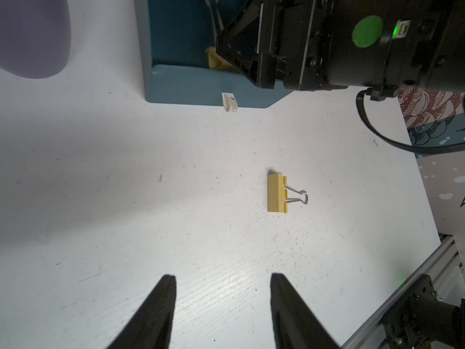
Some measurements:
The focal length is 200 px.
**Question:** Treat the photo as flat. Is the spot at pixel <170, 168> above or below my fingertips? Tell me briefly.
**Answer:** The spot at pixel <170, 168> appears above the fingertips in the photo.

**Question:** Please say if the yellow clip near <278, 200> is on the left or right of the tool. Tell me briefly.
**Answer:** The yellow clip near <278, 200> lies to the gripper's right.

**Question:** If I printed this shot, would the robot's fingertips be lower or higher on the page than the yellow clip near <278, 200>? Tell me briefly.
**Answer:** The robot's fingertips are lower in the shot.

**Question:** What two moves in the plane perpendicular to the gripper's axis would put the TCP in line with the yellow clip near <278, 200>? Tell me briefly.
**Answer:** Move 75 millimetres right and 67 millimetres down.

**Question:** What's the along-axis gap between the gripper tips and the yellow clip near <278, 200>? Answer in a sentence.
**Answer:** In the pointing direction, the distance still to close between the jaws and the yellow clip near <278, 200> is 160 millimetres.

